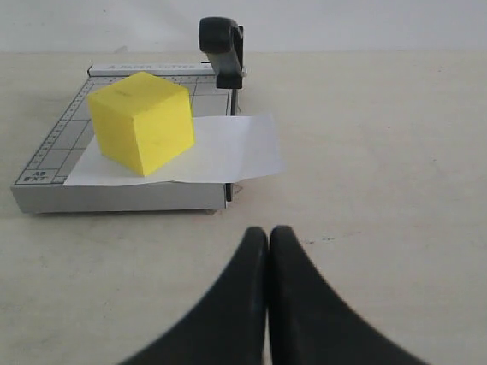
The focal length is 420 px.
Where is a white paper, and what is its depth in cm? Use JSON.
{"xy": [235, 148], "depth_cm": 39.9}
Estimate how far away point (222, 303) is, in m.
0.079
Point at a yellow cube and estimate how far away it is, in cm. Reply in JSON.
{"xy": [140, 114], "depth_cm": 33.7}
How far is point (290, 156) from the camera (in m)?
0.453
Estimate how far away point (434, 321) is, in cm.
30.0
